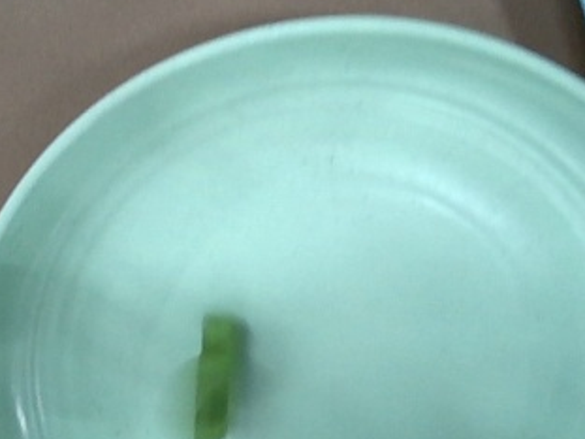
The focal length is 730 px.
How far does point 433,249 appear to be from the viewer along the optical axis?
198 millimetres

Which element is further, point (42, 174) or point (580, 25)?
point (580, 25)

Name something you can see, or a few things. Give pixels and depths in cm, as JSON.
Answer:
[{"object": "green plate", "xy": [525, 262], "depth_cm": 19.8}]

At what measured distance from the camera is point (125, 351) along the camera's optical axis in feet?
0.66

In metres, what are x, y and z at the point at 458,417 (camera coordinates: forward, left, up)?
(0.208, -0.046, -0.056)

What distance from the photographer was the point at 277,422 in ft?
0.68

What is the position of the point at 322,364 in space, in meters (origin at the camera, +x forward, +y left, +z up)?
(0.204, -0.008, -0.041)

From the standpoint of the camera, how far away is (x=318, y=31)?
0.17 metres

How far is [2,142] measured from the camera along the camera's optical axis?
0.19 m

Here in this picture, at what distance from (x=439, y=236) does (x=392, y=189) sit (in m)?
0.02

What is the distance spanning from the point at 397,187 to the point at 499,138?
1.08 inches

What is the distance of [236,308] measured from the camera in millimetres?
200

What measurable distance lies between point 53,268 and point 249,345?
0.188ft

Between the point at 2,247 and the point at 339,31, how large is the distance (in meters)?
0.10

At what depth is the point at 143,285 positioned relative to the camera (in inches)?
7.74

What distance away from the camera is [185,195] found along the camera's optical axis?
192 millimetres
